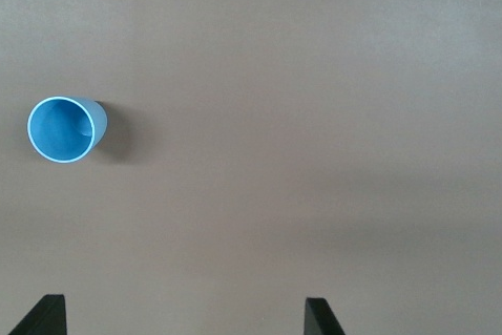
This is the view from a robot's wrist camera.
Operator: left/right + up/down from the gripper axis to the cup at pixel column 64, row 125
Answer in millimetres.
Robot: 191 mm left / 59 mm up
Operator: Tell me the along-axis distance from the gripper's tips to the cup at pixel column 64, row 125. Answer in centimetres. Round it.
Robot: 40 cm
